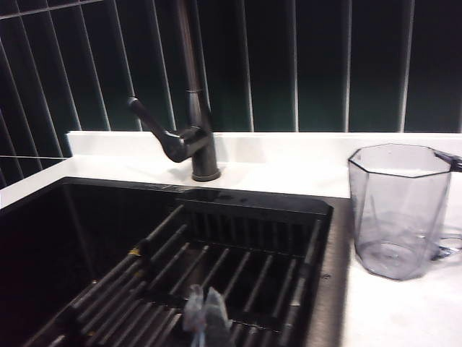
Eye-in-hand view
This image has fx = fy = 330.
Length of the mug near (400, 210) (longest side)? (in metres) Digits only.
0.119
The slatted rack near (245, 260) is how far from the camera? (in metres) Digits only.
0.437
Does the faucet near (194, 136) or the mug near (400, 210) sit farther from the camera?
faucet
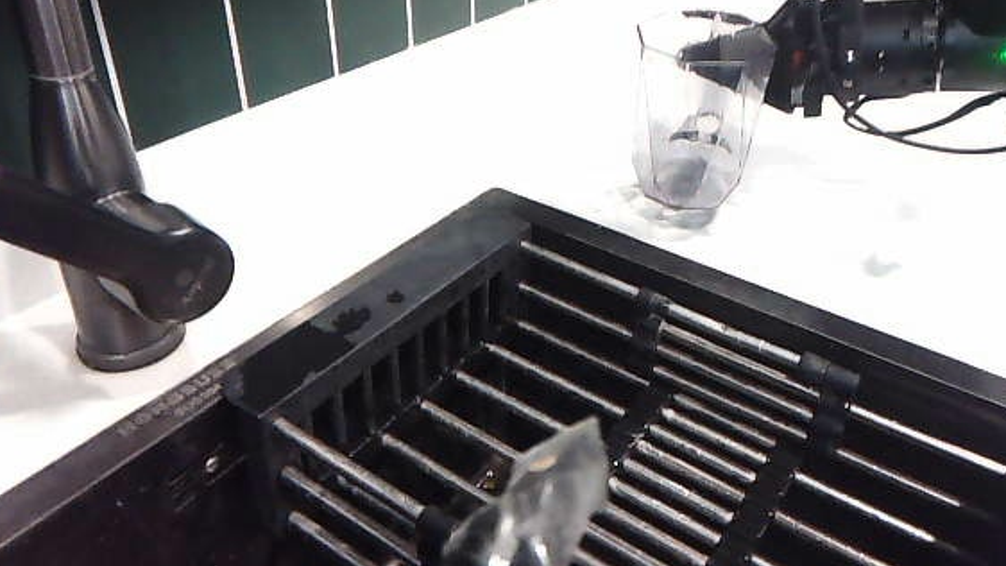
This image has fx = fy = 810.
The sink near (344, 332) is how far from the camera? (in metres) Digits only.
0.414
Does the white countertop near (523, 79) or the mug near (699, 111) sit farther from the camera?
white countertop
